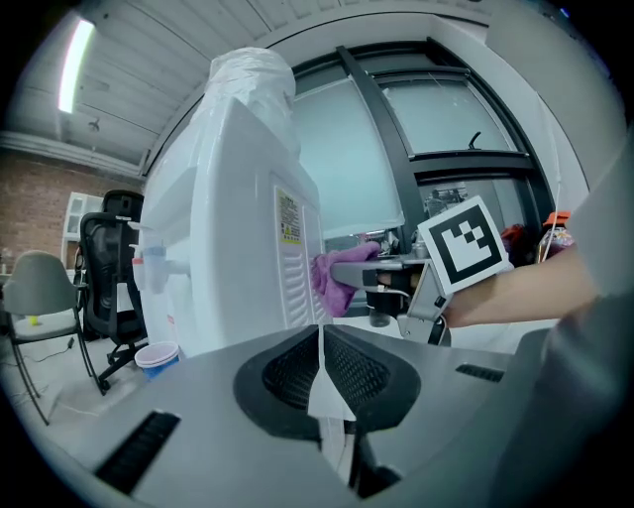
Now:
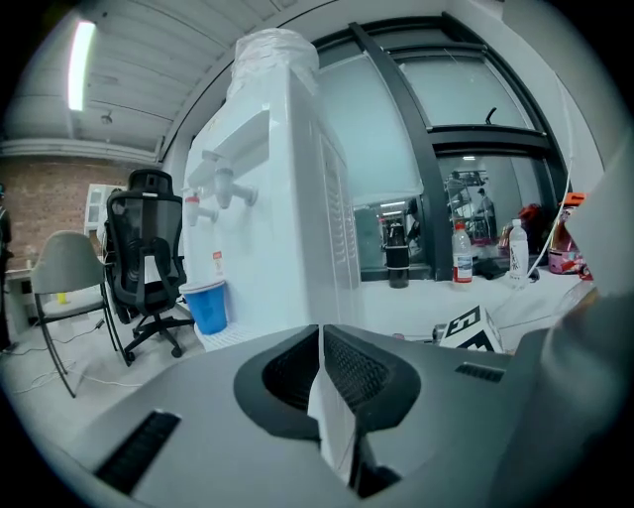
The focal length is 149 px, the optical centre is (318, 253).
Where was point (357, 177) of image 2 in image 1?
[336, 207]
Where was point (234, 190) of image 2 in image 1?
[168, 268]
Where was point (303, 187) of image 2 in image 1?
[233, 286]
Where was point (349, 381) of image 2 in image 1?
on the gripper
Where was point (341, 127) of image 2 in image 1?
[321, 154]
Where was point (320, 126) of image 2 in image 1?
[278, 172]
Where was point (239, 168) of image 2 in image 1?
[182, 227]
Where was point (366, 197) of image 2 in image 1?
[343, 229]
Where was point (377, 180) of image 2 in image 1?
[357, 210]
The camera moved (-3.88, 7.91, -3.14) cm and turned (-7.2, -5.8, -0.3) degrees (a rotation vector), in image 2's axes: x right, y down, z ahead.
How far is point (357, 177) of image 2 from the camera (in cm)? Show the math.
Same point in image 1: (336, 207)
Lens distortion: too large to triangulate
Estimated depth ≈ 75.1 cm
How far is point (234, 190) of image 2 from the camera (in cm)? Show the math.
Same point in image 1: (168, 268)
Lens distortion: too large to triangulate
Estimated depth ≈ 16.6 cm
